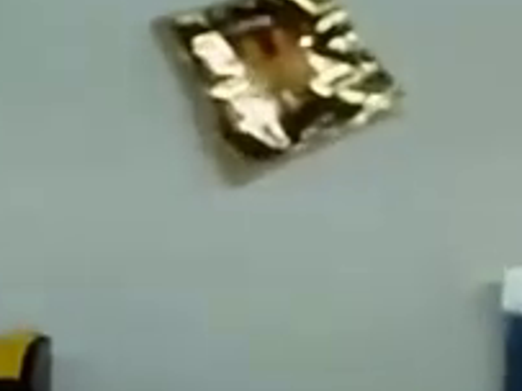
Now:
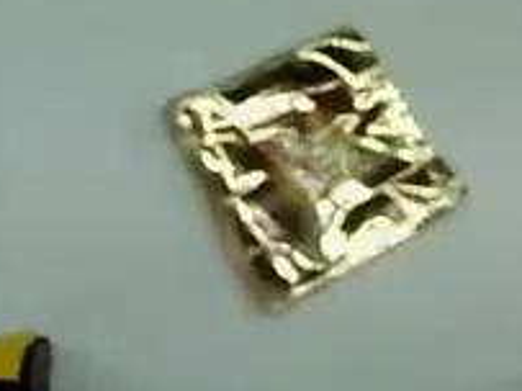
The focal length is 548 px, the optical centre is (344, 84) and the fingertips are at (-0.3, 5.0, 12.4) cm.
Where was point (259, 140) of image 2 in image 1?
[235, 47]
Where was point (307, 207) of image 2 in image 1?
[273, 99]
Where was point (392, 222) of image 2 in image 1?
[342, 116]
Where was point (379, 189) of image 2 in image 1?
[333, 90]
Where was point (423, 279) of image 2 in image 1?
[368, 163]
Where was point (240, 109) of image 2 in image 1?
[220, 24]
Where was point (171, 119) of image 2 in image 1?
[159, 31]
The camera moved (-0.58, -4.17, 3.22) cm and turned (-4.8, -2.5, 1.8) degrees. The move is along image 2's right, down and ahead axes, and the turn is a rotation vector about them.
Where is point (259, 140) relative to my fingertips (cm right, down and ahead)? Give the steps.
In image 1: (235, 47)
Lens distortion: small
Corrected for the turn = (235, 47) rotated by (4.8, 2.5, -1.8) degrees = (257, 4)
Shift in y = 4 - 140 = -136 px
Pixels from centre = 4 - 84 = -80 px
Depth = (focal length * move down - pixels from centre * move ahead) / shift = (548 * (-4.17) - (-80) * 3.22) / (-136) = (-2285.16 - (-257.6)) / (-136) = -2027.56 / (-136) = 14.9 cm
Right of the camera = (x - centre x) * depth / focal length = (259 - 344) * 14.9 / 548 = -2.3 cm
Down from the camera = (y - centre y) * depth / focal length = (140 - 84) * 14.9 / 548 = 1.5 cm
From the fingertips = (right, down, depth) - fingertips = (-2.3, 1.5, 14.9) - (-0.3, 5.0, 12.4) = (-2.0, -3.5, 2.5) cm
Between the fingers? no
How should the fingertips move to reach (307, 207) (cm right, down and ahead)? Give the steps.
In image 1: (273, 99)
Lens distortion: small
Corrected for the turn = (273, 99) rotated by (4.8, 2.5, -1.8) degrees = (297, 55)
Shift in y = 55 - 207 = -152 px
Pixels from centre = 55 - 84 = -29 px
Depth = (focal length * move down - pixels from centre * move ahead) / shift = (548 * (-4.17) - (-29) * 3.22) / (-152) = (-2285.16 - (-93.38)) / (-152) = -2191.78 / (-152) = 14.4 cm
Right of the camera = (x - centre x) * depth / focal length = (307 - 344) * 14.4 / 548 = -1.0 cm
Down from the camera = (y - centre y) * depth / focal length = (207 - 84) * 14.4 / 548 = 3.2 cm
From the fingertips = (right, down, depth) - fingertips = (-1.0, 3.2, 14.4) - (-0.3, 5.0, 12.4) = (-0.7, -1.8, 2.0) cm
Between the fingers? no
